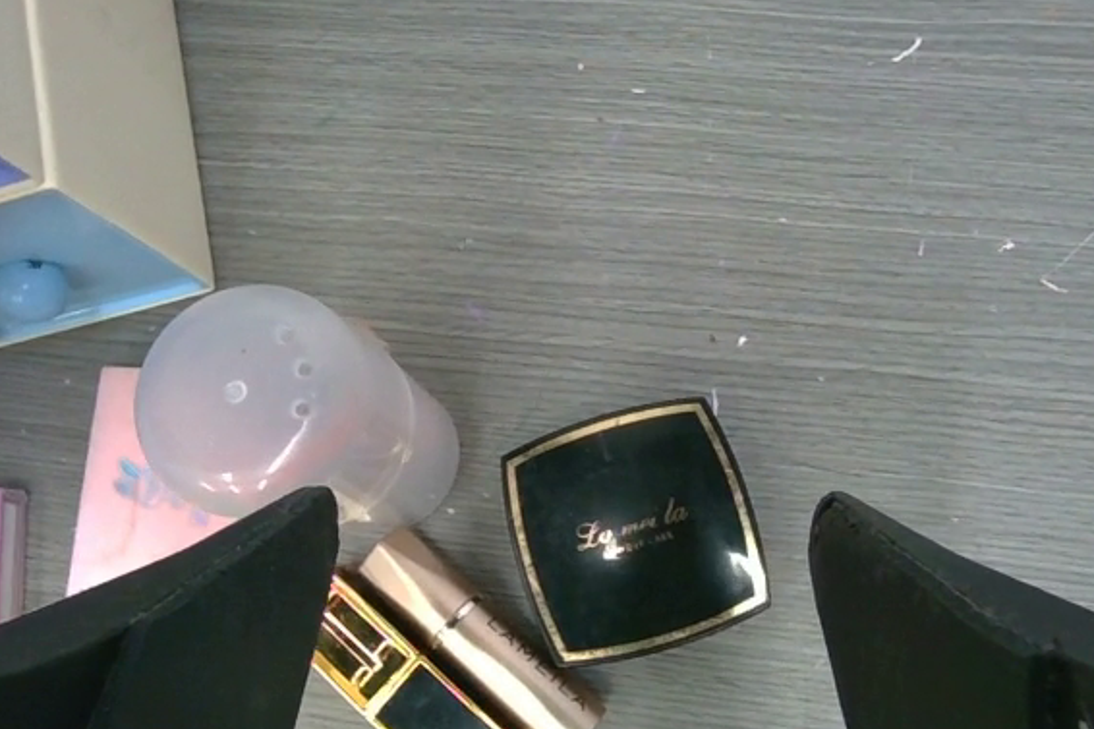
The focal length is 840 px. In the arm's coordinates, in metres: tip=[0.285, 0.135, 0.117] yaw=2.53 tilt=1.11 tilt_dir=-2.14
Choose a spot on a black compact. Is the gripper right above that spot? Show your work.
Black compact: pixel (631, 509)
Where the gripper would land: (601, 543)
Error right in the picture ≈ 0.009 m
Error up in the picture ≈ 0.009 m
Picture right, in the arm's axes = (cos(yaw), sin(yaw)) = (cos(2.53), sin(2.53)) = (-0.819, 0.574)
Picture up, in the arm's axes = (-sin(yaw), cos(yaw)) = (-0.574, -0.819)
Move = error right × picture right + error up × picture up = 0.009 × (-0.819, 0.574) + 0.009 × (-0.574, -0.819) = (-0.013, -0.002) m
Target = tip + move = (0.285, 0.135) + (-0.013, -0.002) = (0.272, 0.133) m
Distance to move = √((-0.013)² + (-0.002)²) = 0.013 m
Lined up (within 0.02 m)? 0.013 < 0.02, so yes
